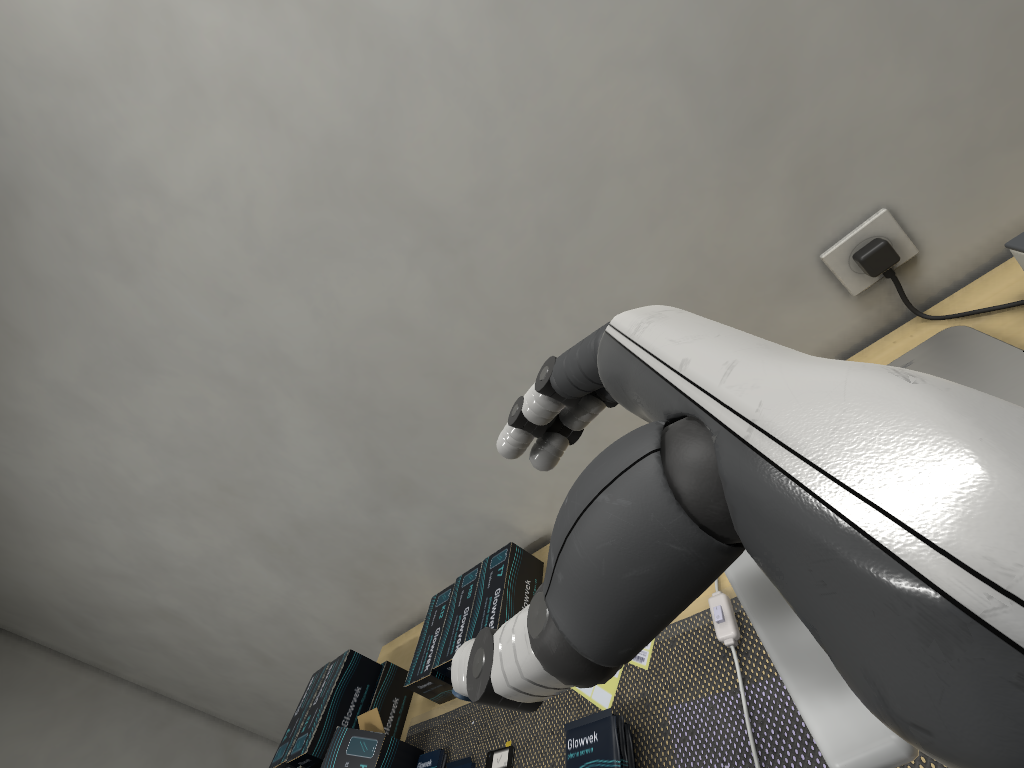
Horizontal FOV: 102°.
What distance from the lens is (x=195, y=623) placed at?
146.3 centimetres

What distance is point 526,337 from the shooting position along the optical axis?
69.5cm

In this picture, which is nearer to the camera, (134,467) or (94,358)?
(94,358)

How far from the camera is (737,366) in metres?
0.10

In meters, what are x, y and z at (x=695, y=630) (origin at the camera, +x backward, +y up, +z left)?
(-0.550, -0.329, -0.245)

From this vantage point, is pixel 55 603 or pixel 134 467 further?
pixel 55 603

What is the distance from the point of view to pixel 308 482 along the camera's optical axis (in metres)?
0.97

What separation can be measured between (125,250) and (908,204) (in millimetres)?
1186

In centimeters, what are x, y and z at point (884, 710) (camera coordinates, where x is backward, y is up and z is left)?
(-6.5, -5.1, -5.9)

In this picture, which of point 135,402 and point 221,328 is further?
point 135,402

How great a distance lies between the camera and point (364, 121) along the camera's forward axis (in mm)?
557

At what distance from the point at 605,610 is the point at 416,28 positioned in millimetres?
640

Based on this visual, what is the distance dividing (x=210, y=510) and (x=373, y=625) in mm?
596

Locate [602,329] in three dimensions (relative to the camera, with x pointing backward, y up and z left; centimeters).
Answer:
(-18.3, 2.4, -4.0)

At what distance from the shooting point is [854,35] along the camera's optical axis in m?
0.45

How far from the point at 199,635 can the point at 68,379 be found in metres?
1.13

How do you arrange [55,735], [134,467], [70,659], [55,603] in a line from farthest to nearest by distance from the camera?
[70,659]
[55,735]
[55,603]
[134,467]

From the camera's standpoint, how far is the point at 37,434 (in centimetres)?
101.3

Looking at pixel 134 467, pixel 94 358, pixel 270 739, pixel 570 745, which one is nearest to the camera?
pixel 570 745

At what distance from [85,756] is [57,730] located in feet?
0.51

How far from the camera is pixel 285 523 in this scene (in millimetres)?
1070

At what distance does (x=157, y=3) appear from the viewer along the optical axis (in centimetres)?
51.8

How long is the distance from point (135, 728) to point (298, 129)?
262.0 cm
